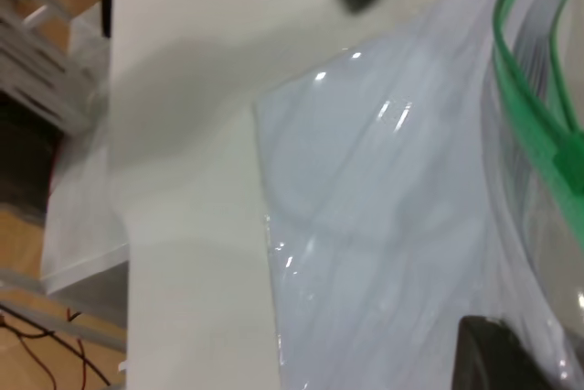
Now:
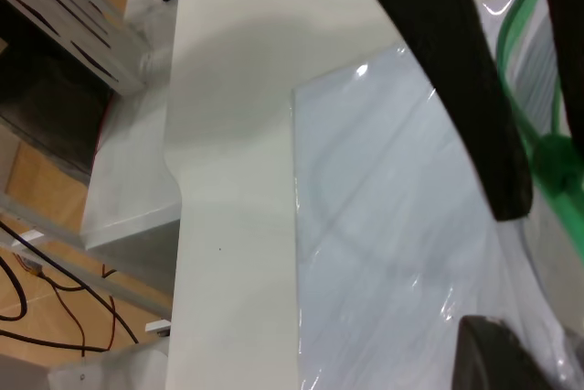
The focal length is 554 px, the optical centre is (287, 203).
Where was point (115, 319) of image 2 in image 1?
[85, 363]
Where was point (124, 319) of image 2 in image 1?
[94, 363]
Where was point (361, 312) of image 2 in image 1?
[312, 335]
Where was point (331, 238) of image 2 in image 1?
[278, 264]
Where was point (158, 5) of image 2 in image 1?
[101, 41]
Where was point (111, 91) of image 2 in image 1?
[59, 131]
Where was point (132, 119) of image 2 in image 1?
[83, 158]
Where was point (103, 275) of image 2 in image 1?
[69, 318]
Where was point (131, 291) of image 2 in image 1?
[98, 332]
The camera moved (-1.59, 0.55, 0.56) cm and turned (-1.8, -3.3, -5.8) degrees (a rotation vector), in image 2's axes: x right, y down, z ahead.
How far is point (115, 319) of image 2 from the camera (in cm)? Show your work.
In image 1: (85, 363)
Lens distortion: small
With the camera's turn undone = (85, 363) rotated by (1.8, 3.3, 5.8) degrees = (108, 322)
Shift in x = 108 - 115 = -7 px, too small to triangulate
Depth by eye ≈ 142.2 cm
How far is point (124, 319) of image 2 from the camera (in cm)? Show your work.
In image 1: (94, 363)
Lens distortion: small
With the camera's turn undone = (94, 363) rotated by (1.8, 3.3, 5.8) degrees = (117, 323)
Shift in x = 117 - 124 = -7 px, too small to triangulate
Depth by eye ≈ 140.4 cm
